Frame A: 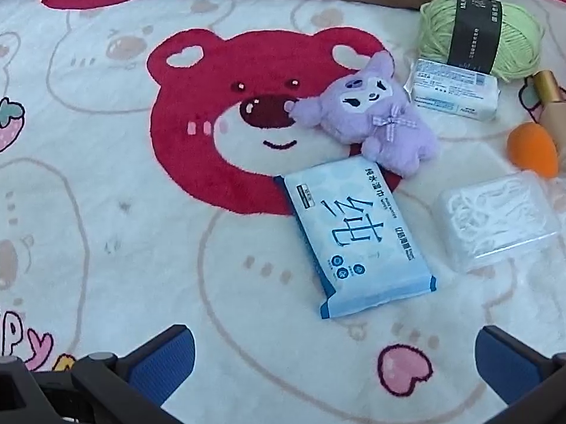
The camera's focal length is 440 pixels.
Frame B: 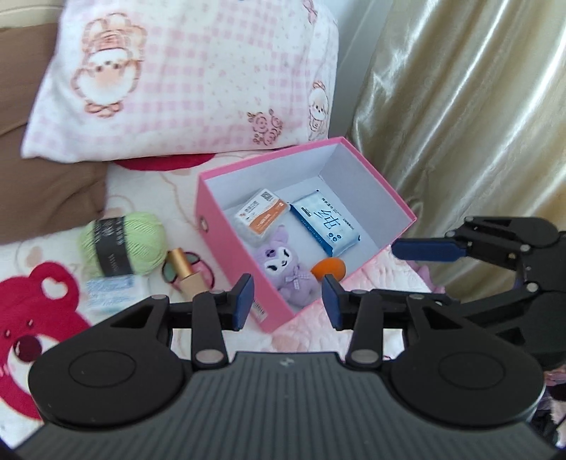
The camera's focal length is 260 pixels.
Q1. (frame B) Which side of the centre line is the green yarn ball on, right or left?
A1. left

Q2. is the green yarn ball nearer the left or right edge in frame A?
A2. right

